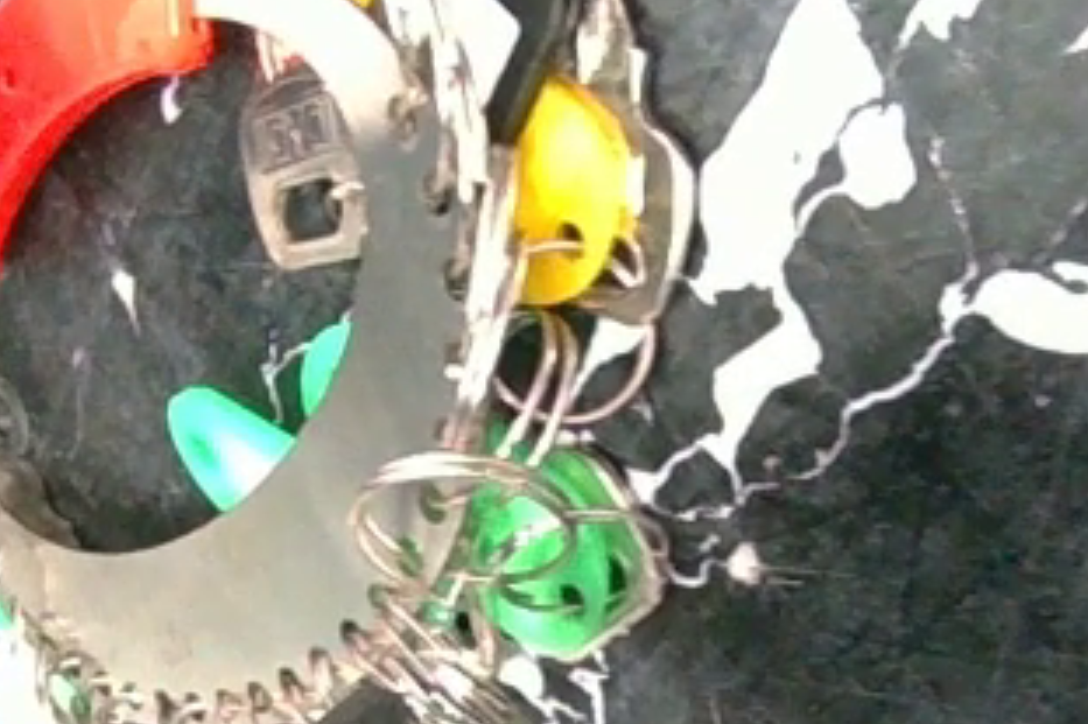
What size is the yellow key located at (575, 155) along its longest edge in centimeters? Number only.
1.9

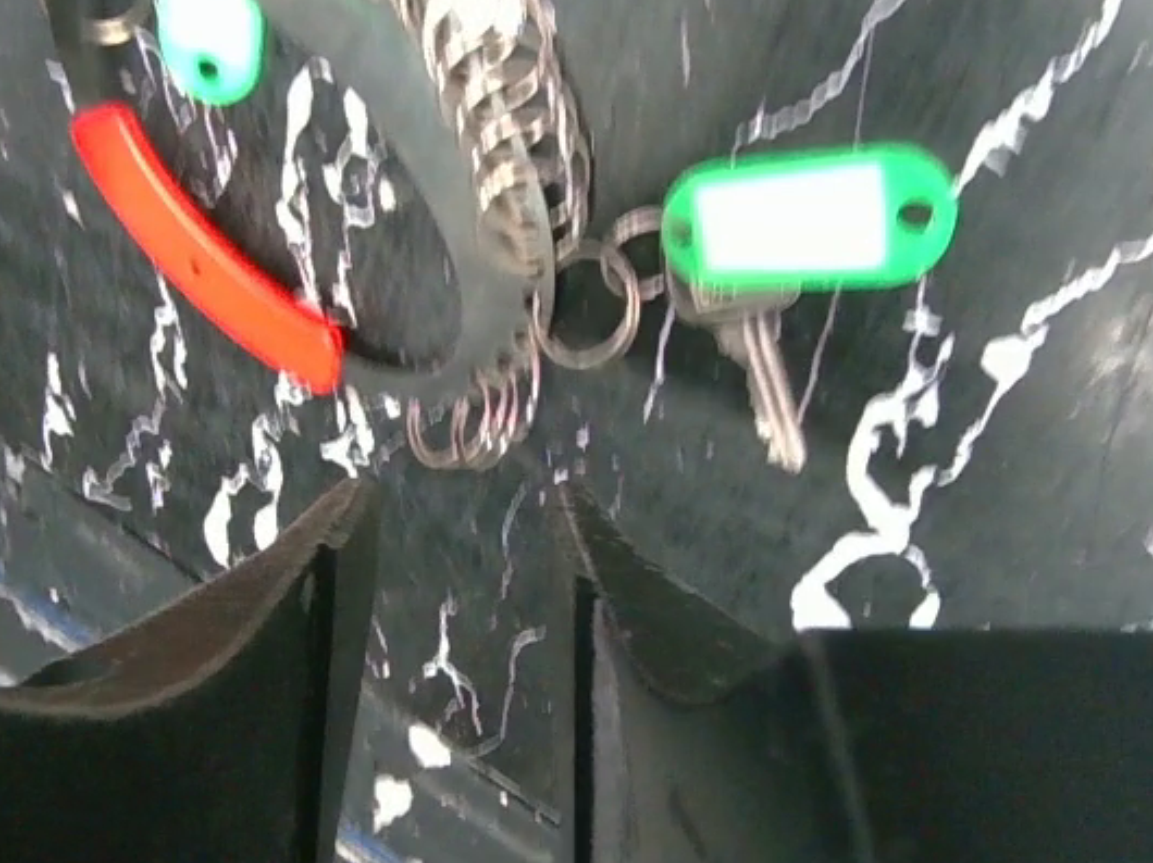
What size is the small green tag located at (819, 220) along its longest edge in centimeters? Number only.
4.9

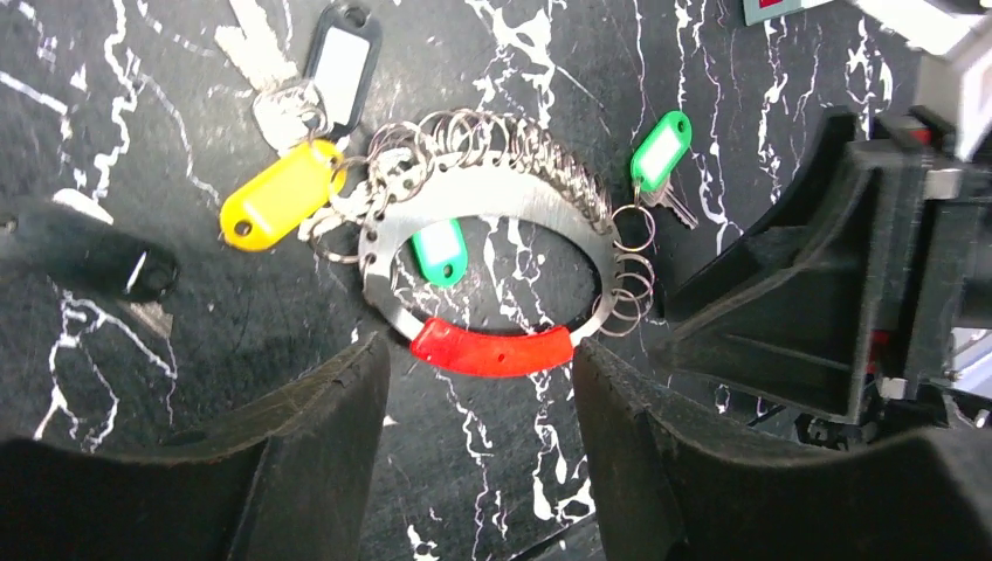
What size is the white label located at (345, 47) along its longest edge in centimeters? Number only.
3.1

